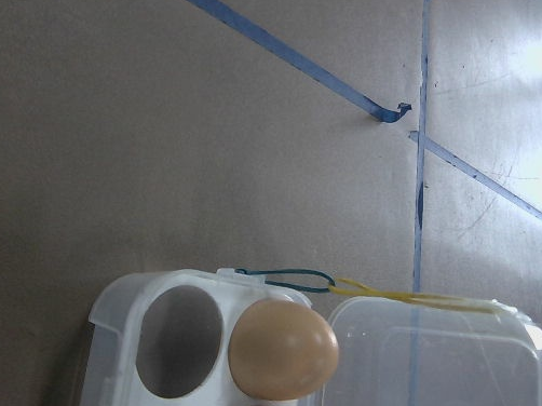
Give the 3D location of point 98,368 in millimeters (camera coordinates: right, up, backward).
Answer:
(-63, -61, -183)

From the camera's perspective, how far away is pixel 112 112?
20.8cm

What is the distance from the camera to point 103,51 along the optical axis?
0.680ft

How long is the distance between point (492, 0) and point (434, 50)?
0.187 meters

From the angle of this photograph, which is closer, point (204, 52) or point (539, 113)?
point (204, 52)

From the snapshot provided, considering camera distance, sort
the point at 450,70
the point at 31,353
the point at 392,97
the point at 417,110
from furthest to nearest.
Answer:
the point at 450,70
the point at 417,110
the point at 392,97
the point at 31,353

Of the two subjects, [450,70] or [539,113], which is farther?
[539,113]

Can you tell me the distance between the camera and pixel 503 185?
0.551 metres

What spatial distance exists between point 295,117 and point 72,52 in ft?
0.441

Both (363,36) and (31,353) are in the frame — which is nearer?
(31,353)

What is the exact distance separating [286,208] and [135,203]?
97mm

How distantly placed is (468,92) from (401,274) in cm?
22.4

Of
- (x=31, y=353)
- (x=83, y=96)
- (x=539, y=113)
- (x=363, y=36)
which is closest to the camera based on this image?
(x=31, y=353)

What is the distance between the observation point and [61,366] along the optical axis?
18.3cm

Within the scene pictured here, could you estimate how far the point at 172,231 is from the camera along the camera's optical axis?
225mm

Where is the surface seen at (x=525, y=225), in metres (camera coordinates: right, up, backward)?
(0.303, -0.027, -0.600)

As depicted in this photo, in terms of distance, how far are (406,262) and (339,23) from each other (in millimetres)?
180

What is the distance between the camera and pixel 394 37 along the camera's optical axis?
0.391m

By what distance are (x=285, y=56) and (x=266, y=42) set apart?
16 millimetres

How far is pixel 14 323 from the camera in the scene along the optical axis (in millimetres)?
173

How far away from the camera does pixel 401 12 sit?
15.89 inches

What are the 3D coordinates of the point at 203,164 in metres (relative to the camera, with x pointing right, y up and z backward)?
(-0.032, 0.018, -0.242)

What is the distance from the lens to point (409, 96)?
40.4 centimetres
